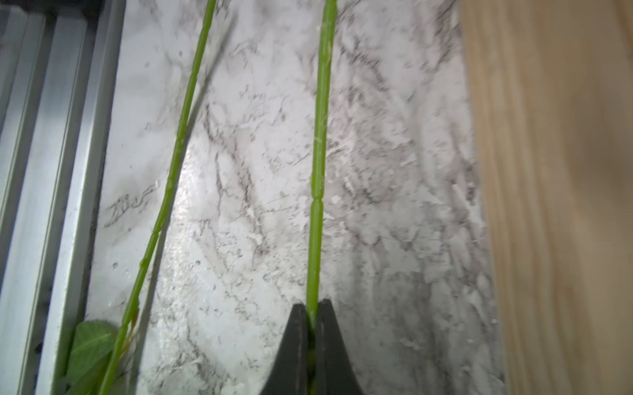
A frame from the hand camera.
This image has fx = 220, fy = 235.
1. Camera distance of pixel (239, 28)? Roughly is fine. Tell me briefly.
That's 202 mm.
2. distance from camera to pixel (566, 235)? Roughly is fine. Tell me briefly.
147 mm or so.
3. In this picture, how far from the camera is pixel (113, 157)? Roughly is fine. Tell me briefly.
Approximately 167 mm.
